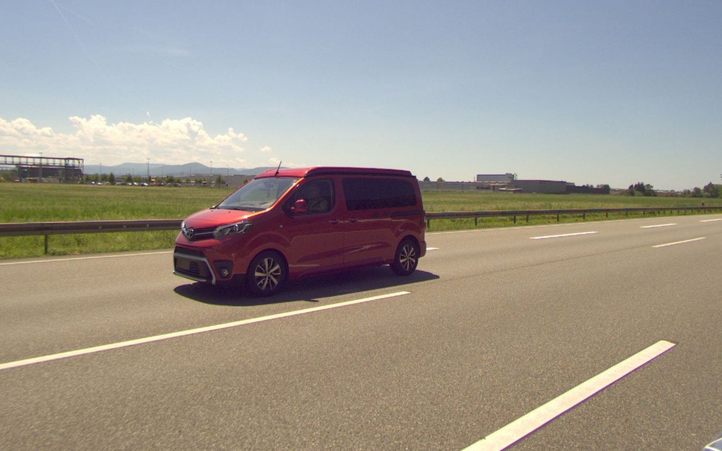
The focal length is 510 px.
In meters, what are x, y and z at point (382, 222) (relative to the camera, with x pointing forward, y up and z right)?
(9.22, 0.06, 0.37)

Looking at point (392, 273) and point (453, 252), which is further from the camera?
point (453, 252)

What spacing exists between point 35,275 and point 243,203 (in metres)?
3.96

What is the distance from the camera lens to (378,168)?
30.9 ft

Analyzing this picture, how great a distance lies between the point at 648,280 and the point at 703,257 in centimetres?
491

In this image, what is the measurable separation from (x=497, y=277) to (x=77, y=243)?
1190 centimetres

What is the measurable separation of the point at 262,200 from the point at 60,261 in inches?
210

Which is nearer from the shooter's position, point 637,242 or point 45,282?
point 45,282

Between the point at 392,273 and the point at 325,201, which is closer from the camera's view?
the point at 325,201

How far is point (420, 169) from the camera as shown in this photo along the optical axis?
10.4m

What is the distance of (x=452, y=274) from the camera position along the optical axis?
977 cm

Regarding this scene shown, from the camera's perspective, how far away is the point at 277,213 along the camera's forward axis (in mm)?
7656

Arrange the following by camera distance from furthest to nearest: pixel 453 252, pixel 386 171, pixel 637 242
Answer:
pixel 637 242, pixel 453 252, pixel 386 171

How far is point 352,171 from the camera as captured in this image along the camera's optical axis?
8.87 meters

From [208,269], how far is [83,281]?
86.7 inches

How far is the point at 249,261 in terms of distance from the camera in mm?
7404

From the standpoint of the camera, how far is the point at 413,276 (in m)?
9.48

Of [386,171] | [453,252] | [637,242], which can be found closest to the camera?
[386,171]

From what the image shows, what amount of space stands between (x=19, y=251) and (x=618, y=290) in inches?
517

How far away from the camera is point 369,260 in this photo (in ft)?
29.4

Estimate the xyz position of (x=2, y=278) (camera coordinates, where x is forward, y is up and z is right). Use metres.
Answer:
(8.47, -0.91, -6.30)

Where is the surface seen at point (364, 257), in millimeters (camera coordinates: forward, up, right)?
(8929, -526, 55)

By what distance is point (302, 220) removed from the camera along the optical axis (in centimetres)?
790
